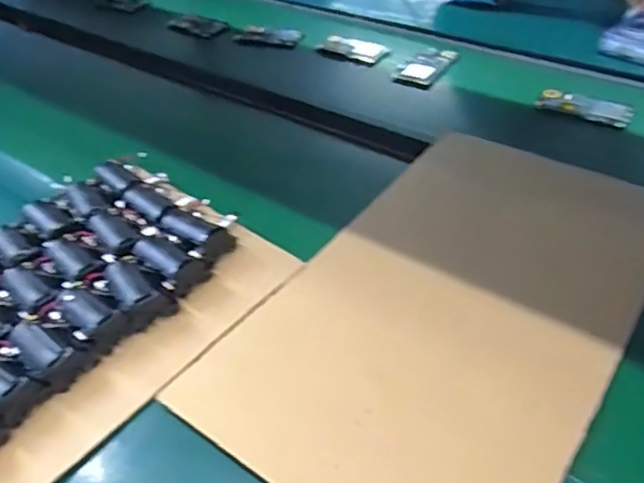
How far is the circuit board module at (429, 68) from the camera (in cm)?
95.0
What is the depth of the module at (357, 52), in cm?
101.0
